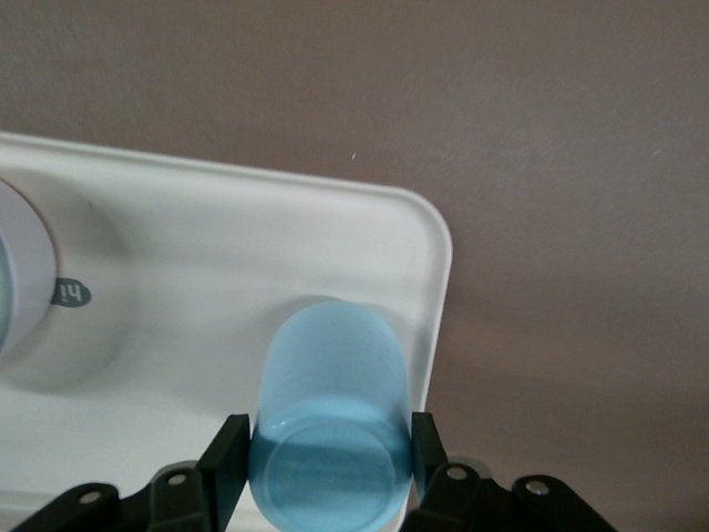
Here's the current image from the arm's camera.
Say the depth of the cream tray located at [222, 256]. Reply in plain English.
The depth of the cream tray located at [222, 256] is 227 mm.

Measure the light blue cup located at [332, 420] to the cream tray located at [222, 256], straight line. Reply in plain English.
The real-world distance between the light blue cup located at [332, 420] and the cream tray located at [222, 256] is approximately 124 mm.

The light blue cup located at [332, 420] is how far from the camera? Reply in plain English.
Seen from the camera, the light blue cup located at [332, 420] lies at a depth of 136 mm.

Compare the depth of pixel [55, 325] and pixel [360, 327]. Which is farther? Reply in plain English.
Between pixel [55, 325] and pixel [360, 327], the object deeper in the scene is pixel [55, 325].

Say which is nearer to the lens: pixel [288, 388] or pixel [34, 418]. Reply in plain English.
Depth-wise, of pixel [288, 388] and pixel [34, 418], the nearer is pixel [288, 388].

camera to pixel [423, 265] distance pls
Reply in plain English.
The image puts pixel [423, 265] at a depth of 233 mm.

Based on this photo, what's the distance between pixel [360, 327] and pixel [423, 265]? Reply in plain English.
The 3D distance between pixel [360, 327] and pixel [423, 265] comes to 57 mm.

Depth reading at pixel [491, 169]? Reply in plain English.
Relative to the camera, pixel [491, 169] sits at a depth of 227 mm.

